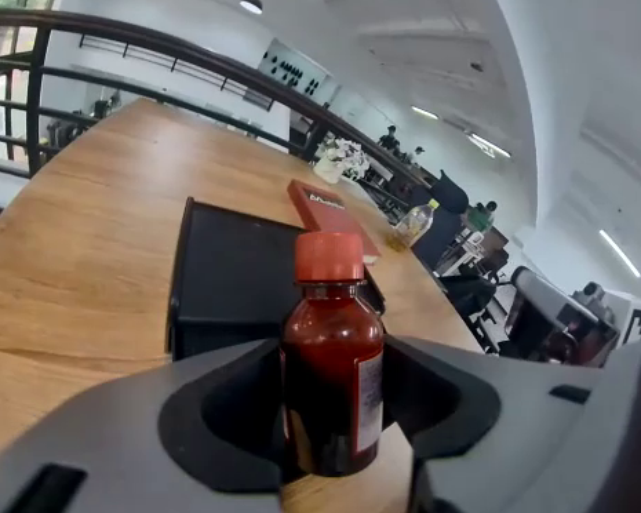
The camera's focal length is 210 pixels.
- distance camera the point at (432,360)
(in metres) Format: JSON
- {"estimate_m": 0.075}
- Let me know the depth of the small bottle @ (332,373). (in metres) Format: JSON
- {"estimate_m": 0.089}
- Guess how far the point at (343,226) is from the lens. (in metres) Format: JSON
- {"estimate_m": 0.481}
